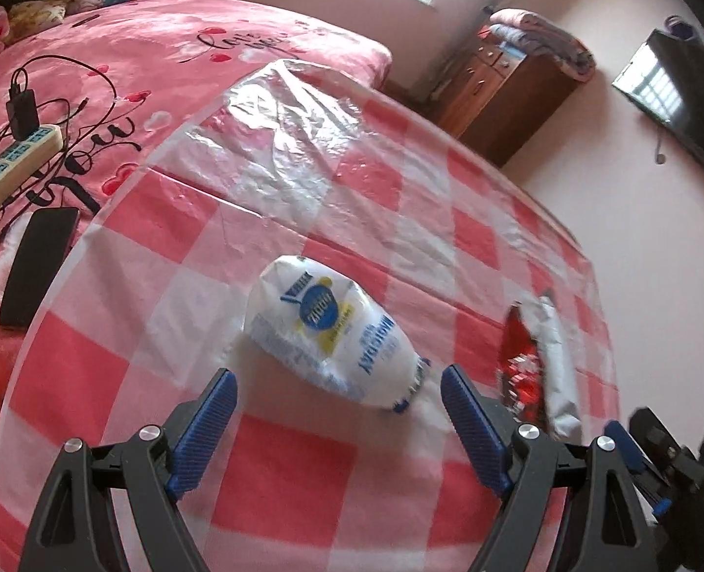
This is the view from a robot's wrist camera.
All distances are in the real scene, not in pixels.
The estimated distance from point 131,290 to point 400,268 is 16.1 cm.
The camera is separated from point 549,384 by 15.5 cm.
Between point 546,118 and point 149,289, the one that lies farther from the camera is point 546,118.
Measured in 3D, the distance from point 400,482 to point 546,118 is 167.6 cm.
Looking through the camera, point 131,290 is about 11.6 cm away.
Of point 400,482 and point 311,125, the one sitting further away is point 311,125.
